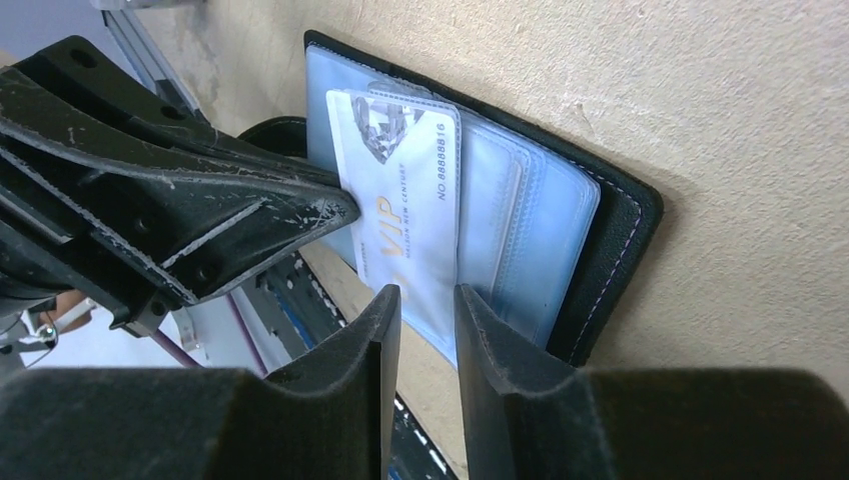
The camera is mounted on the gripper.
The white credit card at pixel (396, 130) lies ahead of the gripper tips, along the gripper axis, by 3.1 cm.
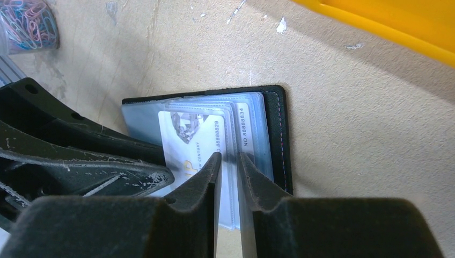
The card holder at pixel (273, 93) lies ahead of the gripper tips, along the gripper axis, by 1.7 cm.
